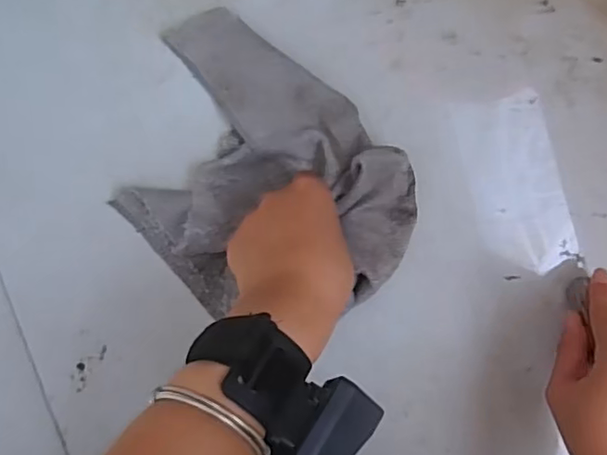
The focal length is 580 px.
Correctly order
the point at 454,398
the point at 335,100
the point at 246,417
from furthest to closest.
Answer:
the point at 454,398
the point at 335,100
the point at 246,417

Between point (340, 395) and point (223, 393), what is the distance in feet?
0.212

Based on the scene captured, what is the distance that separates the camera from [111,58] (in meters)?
0.369

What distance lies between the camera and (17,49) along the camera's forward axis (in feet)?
1.204

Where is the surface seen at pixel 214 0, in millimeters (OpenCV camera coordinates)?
(-54, -139, 358)

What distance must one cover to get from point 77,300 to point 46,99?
5.27 inches

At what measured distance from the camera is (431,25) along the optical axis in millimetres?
366

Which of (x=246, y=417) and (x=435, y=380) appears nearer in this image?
(x=246, y=417)

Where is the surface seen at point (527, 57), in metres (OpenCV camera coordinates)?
(0.142, -0.107, 0.367)

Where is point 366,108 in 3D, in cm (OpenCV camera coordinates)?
(4.1, -7.6, 37.3)

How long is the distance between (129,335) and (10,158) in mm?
140

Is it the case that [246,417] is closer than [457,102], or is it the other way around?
[246,417]

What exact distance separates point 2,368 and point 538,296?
14.44 inches

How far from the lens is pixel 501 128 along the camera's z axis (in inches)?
14.75

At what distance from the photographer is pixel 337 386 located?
0.895ft

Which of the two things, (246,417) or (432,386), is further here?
(432,386)

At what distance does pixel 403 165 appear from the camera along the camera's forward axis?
34.7 centimetres

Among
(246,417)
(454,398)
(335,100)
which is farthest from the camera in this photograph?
(454,398)

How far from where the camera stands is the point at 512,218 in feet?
1.248

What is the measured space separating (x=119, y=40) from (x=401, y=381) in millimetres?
290

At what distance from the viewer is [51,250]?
38.4 cm

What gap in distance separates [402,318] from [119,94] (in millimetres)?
238

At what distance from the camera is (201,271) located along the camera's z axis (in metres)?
0.382
